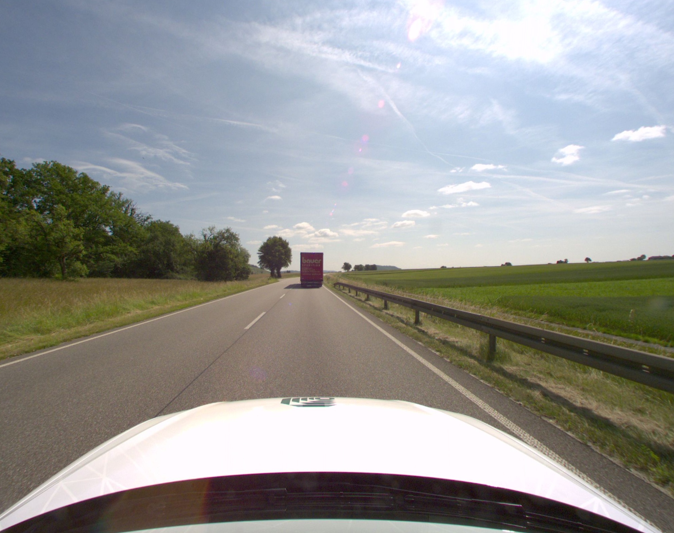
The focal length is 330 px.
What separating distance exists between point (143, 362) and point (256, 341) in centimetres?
242

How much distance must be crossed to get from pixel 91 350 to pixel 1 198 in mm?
29355

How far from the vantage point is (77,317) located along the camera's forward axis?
35.0ft

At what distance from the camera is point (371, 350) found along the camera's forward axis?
21.4ft

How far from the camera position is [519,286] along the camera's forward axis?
4633 cm

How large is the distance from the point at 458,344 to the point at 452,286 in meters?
43.8

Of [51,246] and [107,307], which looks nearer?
[107,307]

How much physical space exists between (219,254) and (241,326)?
39218 millimetres

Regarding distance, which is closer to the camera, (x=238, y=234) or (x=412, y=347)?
(x=412, y=347)

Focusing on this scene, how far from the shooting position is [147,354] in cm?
599

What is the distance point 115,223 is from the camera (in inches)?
2604

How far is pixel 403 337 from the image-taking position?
7.99 metres

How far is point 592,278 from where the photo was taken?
49.7m

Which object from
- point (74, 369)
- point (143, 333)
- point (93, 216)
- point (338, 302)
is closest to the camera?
point (74, 369)

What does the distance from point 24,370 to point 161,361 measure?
225cm

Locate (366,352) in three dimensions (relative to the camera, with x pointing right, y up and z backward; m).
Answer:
(0.54, -1.65, -6.46)

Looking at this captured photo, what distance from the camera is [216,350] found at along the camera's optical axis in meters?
6.46

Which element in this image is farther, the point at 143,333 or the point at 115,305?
the point at 115,305

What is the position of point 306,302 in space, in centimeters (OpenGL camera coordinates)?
(-176, -193, -1781)

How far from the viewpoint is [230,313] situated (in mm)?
12732

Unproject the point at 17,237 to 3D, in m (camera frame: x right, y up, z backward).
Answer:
(-23.39, 2.13, -21.67)

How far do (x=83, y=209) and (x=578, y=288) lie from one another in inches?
3136

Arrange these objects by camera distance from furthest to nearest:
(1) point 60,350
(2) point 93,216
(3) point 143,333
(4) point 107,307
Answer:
(2) point 93,216
(4) point 107,307
(3) point 143,333
(1) point 60,350
